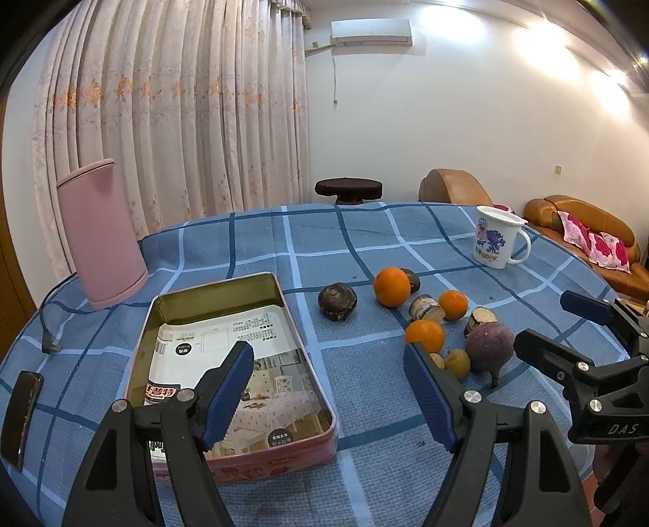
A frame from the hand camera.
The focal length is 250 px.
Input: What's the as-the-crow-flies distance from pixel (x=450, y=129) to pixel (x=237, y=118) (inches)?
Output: 78.2 inches
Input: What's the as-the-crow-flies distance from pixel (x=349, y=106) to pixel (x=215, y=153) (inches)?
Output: 65.6 inches
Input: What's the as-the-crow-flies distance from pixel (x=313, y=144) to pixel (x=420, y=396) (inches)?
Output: 109.0 inches
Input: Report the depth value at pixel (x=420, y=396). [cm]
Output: 9.0 centimeters
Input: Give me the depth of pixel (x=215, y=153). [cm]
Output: 120.2 centimeters
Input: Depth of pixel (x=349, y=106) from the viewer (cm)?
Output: 213.0 centimeters
